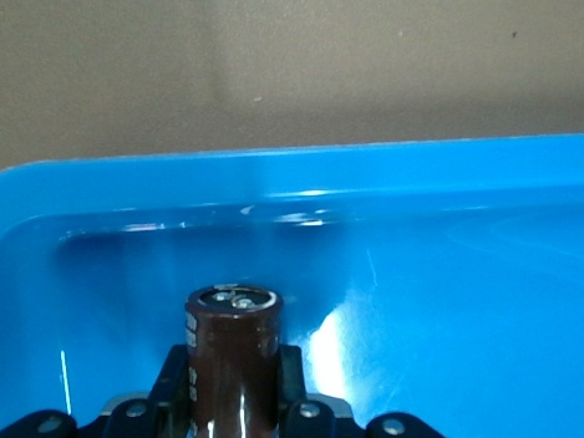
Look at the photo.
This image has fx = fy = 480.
(1) What's the depth of the electrolytic capacitor located at column 230, row 386 in this frame? Round it.
Solution: About 13 cm
(2) Which one is deeper in the image, point column 50, row 429 or point column 391, row 65?
Solution: Point column 391, row 65
(3) At what distance from the camera does point column 176, row 144 appear? Round it.
Solution: About 15 cm
(4) Range to point column 45, row 276? Round it.
Solution: About 15 cm
(5) Straight-line distance, the electrolytic capacitor located at column 230, row 386 to point column 166, row 411? Round it.
Solution: About 2 cm
(6) Which one is more distant from the lens: point column 435, row 102 or point column 208, row 390?
Solution: Point column 435, row 102
(7) camera to point column 166, row 411 distance pls
Round it.
Solution: About 12 cm
(8) Please determine how far apart point column 50, row 429 and point column 391, row 65 are. Round it.
Solution: About 14 cm
